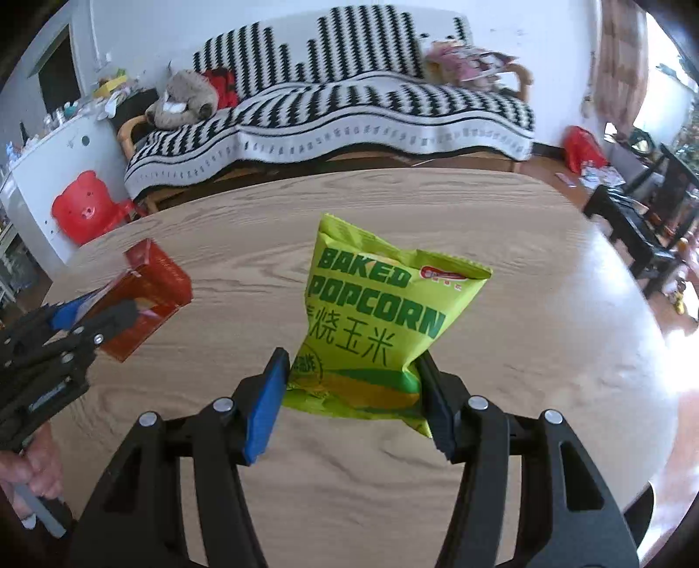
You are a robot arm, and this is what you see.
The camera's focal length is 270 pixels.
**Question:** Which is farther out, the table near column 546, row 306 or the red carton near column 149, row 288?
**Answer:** the table

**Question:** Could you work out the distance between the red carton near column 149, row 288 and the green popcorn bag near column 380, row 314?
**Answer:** 0.147 metres

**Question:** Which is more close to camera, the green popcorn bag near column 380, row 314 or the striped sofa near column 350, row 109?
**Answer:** the green popcorn bag

